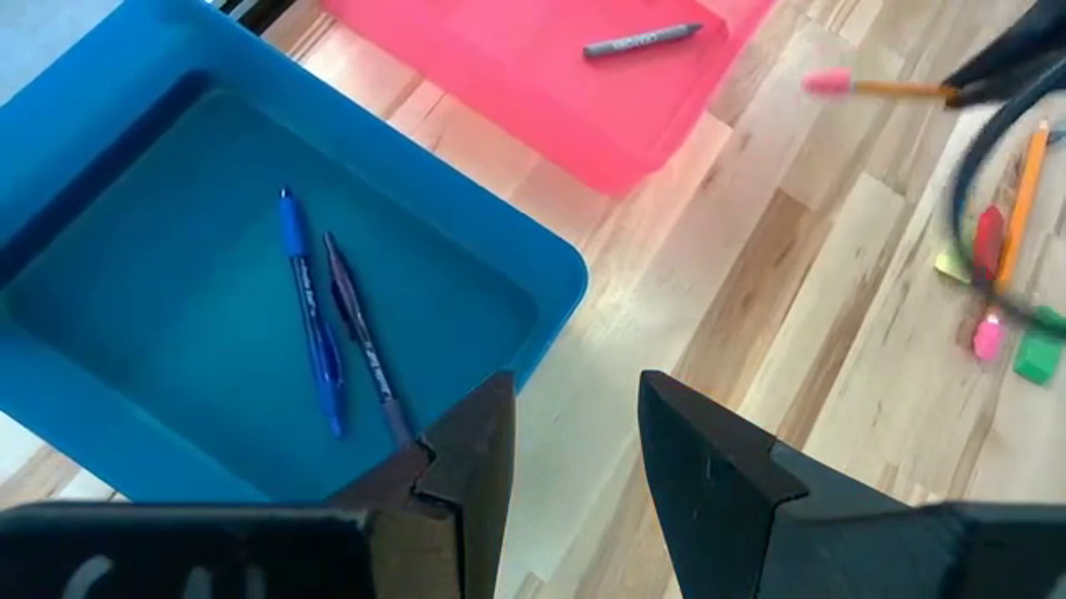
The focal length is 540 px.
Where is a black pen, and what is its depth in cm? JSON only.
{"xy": [345, 298], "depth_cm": 28.9}
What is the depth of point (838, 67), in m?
0.384
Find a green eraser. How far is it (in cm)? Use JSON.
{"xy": [1038, 356], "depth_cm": 33.9}
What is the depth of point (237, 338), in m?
0.283
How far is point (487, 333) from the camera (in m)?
0.302
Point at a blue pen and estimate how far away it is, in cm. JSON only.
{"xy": [323, 351], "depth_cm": 28.1}
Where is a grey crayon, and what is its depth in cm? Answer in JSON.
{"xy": [672, 34], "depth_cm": 36.2}
